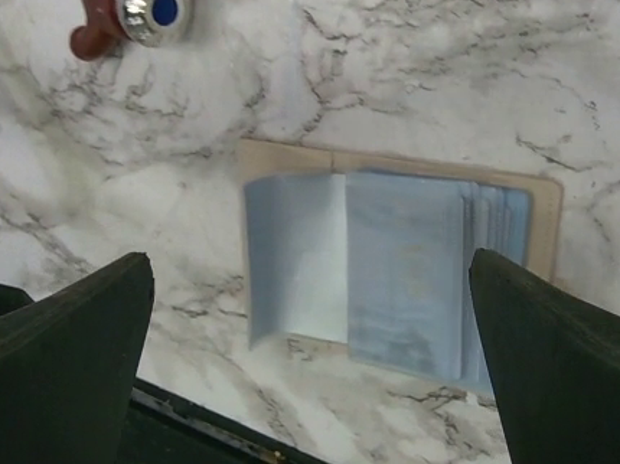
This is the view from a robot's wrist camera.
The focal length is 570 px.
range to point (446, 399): 27.5 cm
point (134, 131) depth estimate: 33.9 cm
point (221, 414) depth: 37.2 cm
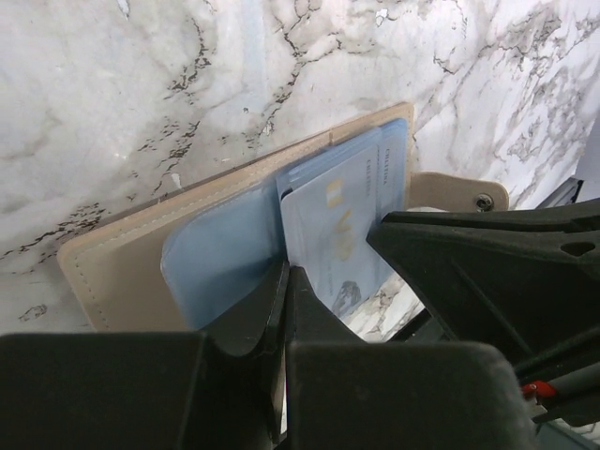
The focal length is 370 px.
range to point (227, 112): 11.3 cm
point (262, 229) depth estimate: 13.6 cm
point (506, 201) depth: 17.2 cm
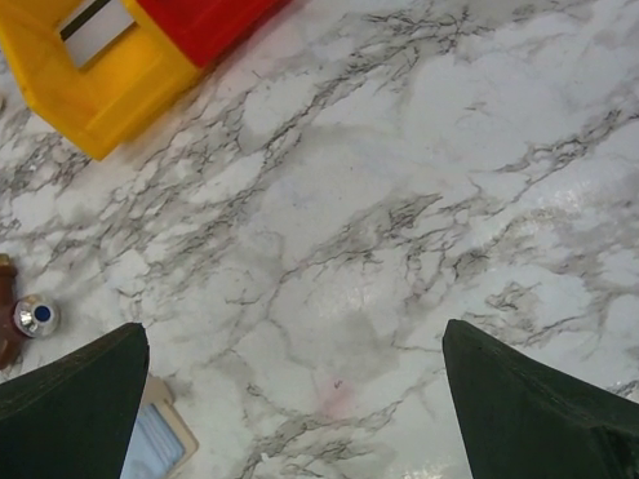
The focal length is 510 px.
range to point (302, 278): 38.9 cm
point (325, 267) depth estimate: 38.4 cm
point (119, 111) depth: 42.1 cm
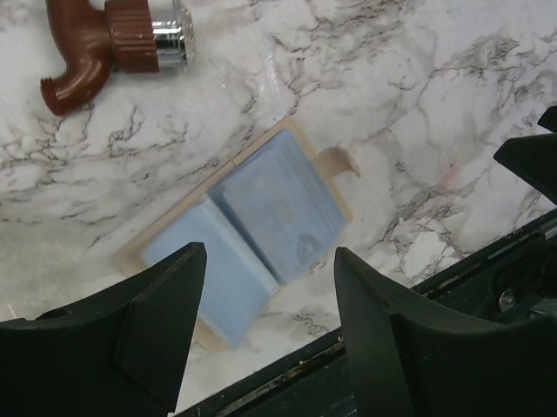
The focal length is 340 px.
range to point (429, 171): 32.9 cm
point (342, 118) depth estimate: 27.6 cm
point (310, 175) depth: 26.2 cm
